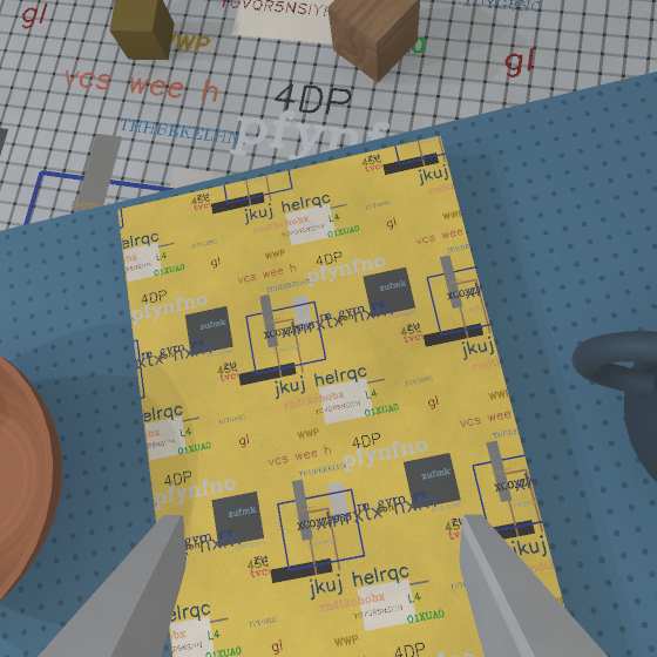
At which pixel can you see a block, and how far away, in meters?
[373, 32], 0.277 meters

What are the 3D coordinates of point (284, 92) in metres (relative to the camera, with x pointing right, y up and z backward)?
(-0.023, 0.123, -0.310)

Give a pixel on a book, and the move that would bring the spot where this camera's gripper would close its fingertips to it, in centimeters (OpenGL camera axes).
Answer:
(324, 408), offset (0.0, 2.5, -9.0)

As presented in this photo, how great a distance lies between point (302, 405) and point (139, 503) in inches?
3.50

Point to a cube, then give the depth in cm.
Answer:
[142,28], 30.0 cm

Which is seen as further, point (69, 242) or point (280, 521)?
point (69, 242)

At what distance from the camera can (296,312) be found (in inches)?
10.62

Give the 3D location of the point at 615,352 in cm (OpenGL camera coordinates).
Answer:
(9.2, -0.8, -19.2)

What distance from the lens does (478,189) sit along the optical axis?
0.945 feet

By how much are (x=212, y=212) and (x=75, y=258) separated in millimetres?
77

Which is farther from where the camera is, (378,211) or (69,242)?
(69,242)

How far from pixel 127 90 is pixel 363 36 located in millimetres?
130

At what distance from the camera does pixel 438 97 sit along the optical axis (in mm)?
301

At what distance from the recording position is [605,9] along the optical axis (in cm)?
30.2

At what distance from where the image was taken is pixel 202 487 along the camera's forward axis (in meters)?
0.26

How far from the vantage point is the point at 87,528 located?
0.27 metres

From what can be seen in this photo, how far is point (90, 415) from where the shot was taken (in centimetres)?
28.4

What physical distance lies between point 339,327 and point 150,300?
8.9cm

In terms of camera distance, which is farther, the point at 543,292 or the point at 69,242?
the point at 69,242

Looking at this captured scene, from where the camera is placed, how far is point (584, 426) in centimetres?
26.1
